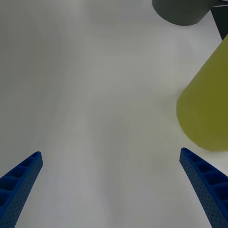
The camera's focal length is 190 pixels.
[request] Is the green bin at (206, 104) or point (178, 157) the nearer one? Tell me briefly.
[reply] I'd say the green bin at (206, 104).
[request] Is point (172, 59) or point (54, 99) the nearer one? Tell me briefly.
[reply] I'd say point (54, 99).
[request] Is point (119, 66) or point (54, 157) the nearer one? Tell me briefly.
[reply] I'd say point (54, 157).
[request] What is the depth value of point (50, 103)? Measure in cm. Tell me briefly.
[reply] About 38 centimetres from the camera.
